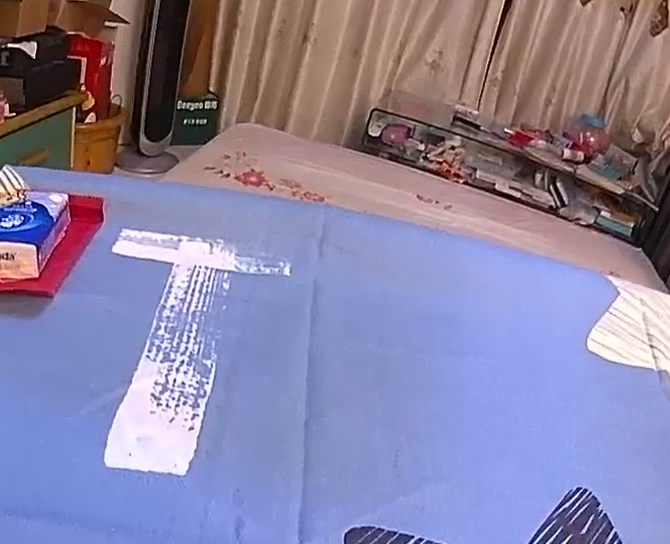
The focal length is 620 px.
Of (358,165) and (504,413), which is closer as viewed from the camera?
(504,413)

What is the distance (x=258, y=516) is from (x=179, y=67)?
2.327 meters

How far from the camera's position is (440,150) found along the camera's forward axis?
8.067 feet

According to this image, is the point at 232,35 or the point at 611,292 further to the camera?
the point at 232,35

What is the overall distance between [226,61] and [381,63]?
68.3 centimetres

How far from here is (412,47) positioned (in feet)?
8.710

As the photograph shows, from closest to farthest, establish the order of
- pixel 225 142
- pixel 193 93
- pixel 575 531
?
pixel 575 531, pixel 225 142, pixel 193 93

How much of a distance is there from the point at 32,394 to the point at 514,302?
1.049ft

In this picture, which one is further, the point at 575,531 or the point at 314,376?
the point at 314,376

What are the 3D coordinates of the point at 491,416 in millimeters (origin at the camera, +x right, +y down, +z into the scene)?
(84, 74, 318)

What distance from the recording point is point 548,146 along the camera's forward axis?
247.1 cm

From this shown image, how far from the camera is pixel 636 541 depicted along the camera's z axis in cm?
26.0

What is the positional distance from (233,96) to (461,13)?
107.8 centimetres

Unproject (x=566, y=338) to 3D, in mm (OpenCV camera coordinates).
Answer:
(162, 41, 414)

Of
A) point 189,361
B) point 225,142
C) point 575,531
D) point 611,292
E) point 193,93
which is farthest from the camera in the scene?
point 193,93

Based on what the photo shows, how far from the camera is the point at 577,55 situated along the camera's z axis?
2542 millimetres

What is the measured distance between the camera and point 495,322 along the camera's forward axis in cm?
40.6

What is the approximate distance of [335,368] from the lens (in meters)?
0.322

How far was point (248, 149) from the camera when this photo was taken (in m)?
2.242

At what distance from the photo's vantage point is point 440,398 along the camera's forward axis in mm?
321

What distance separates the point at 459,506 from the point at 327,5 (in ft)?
8.599

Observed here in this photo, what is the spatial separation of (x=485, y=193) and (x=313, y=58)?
962mm

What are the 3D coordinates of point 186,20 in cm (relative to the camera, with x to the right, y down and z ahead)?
(-53.8, -98.0, 218.9)
